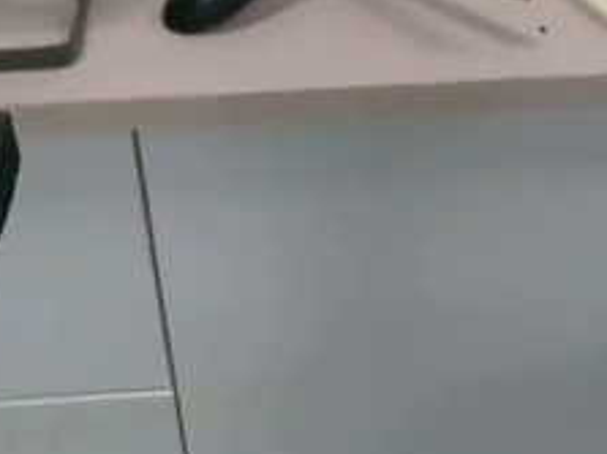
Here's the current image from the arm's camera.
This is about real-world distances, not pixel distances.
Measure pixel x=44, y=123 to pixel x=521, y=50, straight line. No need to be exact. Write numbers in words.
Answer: twenty-two centimetres
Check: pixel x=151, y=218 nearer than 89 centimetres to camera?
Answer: yep
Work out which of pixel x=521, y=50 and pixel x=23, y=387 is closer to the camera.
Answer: pixel x=521, y=50
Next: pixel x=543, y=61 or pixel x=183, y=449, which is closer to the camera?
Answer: pixel x=543, y=61
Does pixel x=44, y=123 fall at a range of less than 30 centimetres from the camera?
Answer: nope
